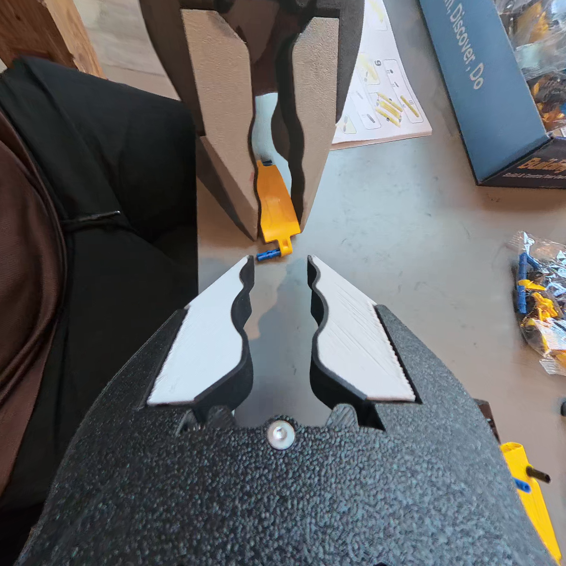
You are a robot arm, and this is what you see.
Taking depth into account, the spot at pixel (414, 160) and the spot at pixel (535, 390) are twenty-two centimetres apart.
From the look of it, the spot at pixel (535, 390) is nineteen centimetres from the camera.
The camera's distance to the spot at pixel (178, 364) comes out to seven centimetres.
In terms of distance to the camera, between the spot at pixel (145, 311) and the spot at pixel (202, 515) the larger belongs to the spot at pixel (145, 311).
